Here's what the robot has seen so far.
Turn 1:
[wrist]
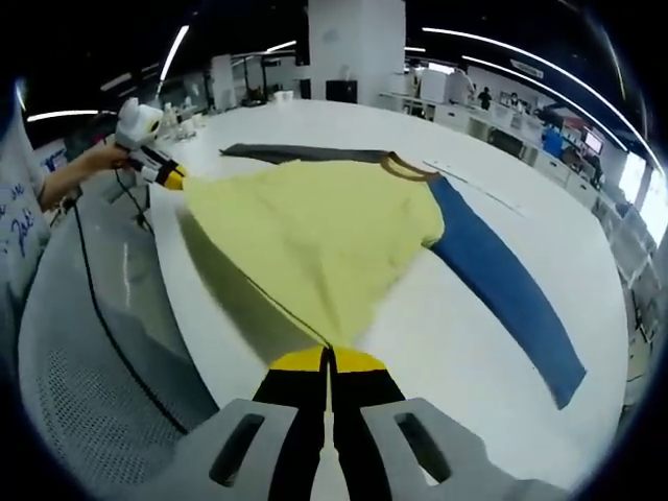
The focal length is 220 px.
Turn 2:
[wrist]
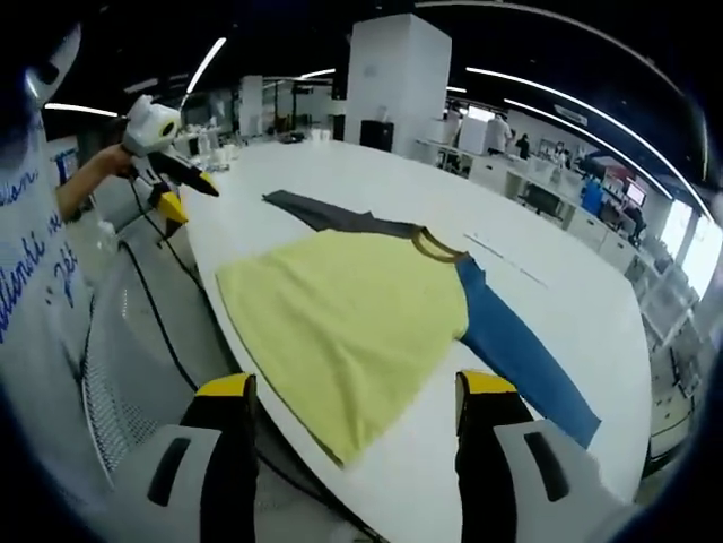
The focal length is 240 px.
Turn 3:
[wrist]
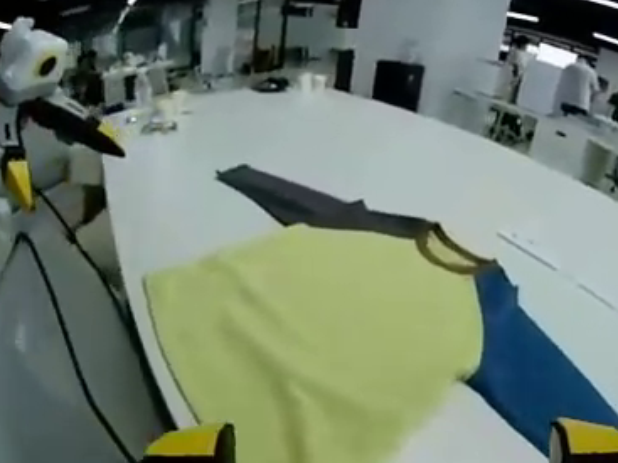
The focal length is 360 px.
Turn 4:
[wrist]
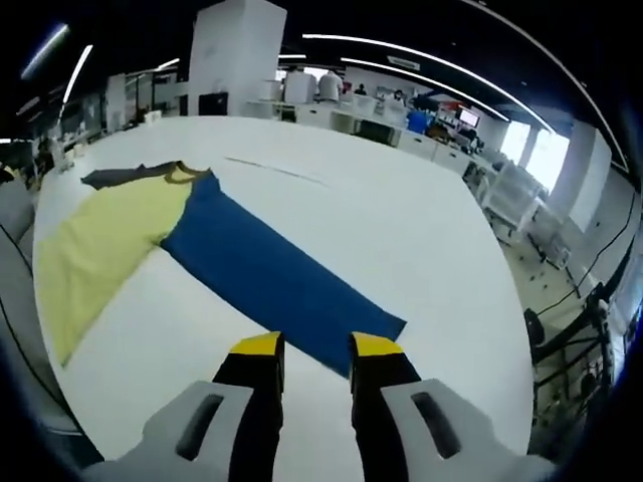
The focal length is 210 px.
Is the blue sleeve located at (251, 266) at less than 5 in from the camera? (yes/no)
no

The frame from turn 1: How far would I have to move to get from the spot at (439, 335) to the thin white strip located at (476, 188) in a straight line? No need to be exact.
15 in

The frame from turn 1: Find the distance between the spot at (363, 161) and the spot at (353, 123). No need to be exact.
16 in

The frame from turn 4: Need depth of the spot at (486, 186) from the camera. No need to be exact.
56 in

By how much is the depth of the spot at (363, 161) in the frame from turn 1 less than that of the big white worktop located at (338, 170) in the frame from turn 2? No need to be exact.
19 in

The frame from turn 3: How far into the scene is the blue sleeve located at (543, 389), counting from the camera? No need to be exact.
11 in

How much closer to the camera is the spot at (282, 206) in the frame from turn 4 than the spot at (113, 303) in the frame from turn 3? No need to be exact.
3 in

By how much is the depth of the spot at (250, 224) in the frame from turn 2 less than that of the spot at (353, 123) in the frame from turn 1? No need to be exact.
8 in

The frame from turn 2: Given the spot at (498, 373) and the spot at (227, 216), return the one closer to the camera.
the spot at (498, 373)

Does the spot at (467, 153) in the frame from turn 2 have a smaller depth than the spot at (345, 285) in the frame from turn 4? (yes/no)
no

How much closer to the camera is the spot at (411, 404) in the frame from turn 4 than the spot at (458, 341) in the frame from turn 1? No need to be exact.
5 in

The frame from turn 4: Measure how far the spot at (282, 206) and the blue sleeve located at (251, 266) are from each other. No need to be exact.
6 in

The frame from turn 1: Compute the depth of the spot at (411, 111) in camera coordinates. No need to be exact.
128 in

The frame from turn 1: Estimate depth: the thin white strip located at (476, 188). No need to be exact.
16 in

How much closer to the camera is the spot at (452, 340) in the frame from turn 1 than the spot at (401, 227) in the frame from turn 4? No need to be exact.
7 in

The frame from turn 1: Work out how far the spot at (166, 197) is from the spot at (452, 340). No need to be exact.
23 in

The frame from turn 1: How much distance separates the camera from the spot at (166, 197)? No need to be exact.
16 in

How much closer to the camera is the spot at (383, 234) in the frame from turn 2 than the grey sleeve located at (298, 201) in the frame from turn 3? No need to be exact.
5 in

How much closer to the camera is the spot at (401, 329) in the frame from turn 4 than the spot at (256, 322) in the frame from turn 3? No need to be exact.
8 in

